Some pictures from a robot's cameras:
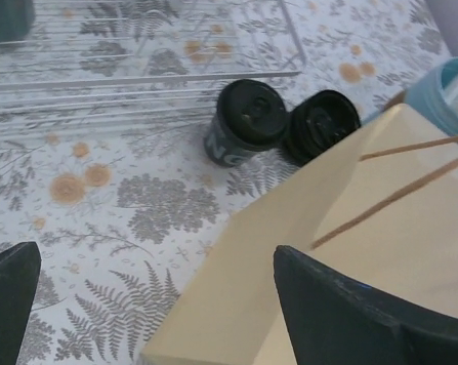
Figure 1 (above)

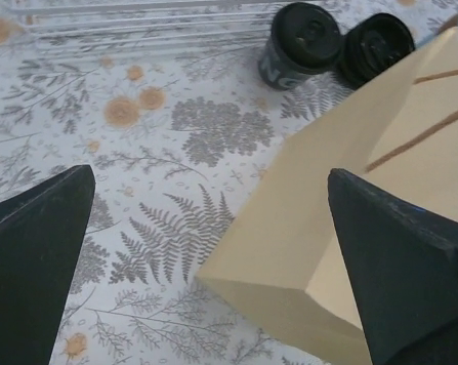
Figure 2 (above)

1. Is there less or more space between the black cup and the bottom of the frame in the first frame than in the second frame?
less
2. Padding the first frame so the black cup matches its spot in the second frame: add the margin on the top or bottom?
bottom
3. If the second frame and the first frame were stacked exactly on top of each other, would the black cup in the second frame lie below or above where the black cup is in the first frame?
above
